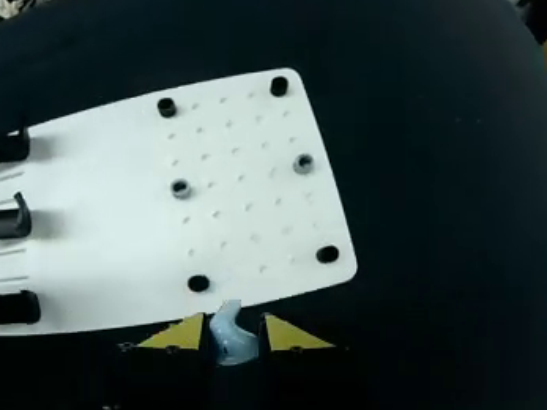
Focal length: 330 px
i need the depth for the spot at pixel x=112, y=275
190 millimetres
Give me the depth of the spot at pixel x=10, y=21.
235 millimetres
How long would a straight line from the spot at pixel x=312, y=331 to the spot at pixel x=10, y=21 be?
420 millimetres
